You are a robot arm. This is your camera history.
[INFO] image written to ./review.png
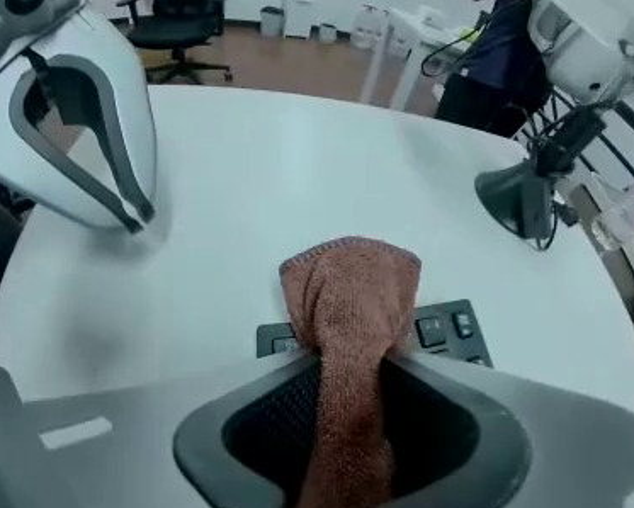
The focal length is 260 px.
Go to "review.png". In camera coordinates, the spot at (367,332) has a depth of 10.7cm.
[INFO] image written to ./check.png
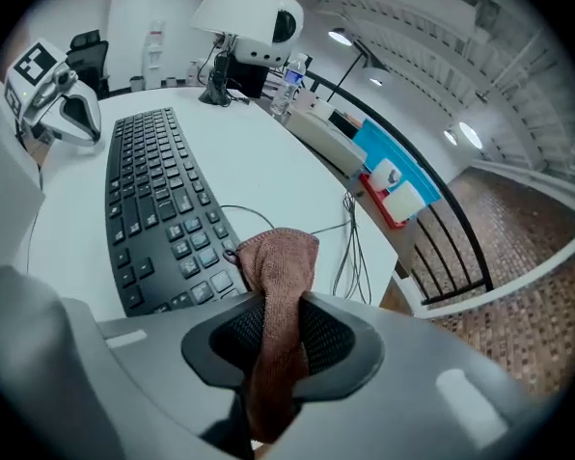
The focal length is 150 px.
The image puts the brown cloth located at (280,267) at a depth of 11.0cm.
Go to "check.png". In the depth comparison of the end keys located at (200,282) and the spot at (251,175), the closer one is the end keys located at (200,282).
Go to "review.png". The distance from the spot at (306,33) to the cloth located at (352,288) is 341.3cm.
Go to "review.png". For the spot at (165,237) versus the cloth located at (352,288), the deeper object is the spot at (165,237).
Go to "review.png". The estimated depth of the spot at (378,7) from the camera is 214.9cm.
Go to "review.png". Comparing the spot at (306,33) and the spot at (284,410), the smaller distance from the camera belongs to the spot at (284,410).
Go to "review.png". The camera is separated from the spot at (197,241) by 16.2cm.
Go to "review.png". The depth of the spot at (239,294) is 15.0cm.
